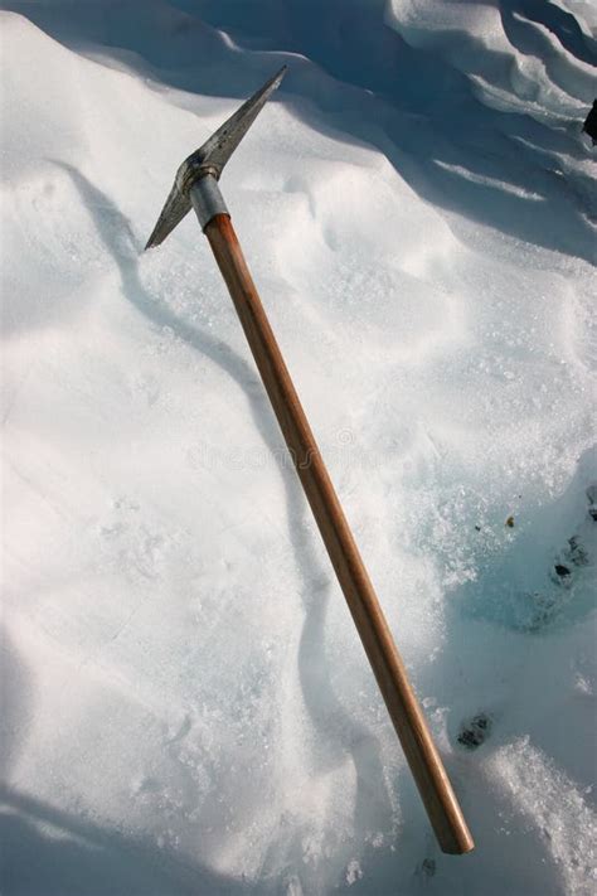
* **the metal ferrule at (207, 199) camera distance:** 1173 millimetres
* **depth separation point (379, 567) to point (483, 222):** 325 millimetres
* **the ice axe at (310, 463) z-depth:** 1104 millimetres
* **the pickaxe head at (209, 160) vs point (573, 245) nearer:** the pickaxe head at (209, 160)
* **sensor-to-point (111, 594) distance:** 1114 millimetres
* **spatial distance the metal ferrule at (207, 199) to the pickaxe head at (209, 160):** 54 millimetres
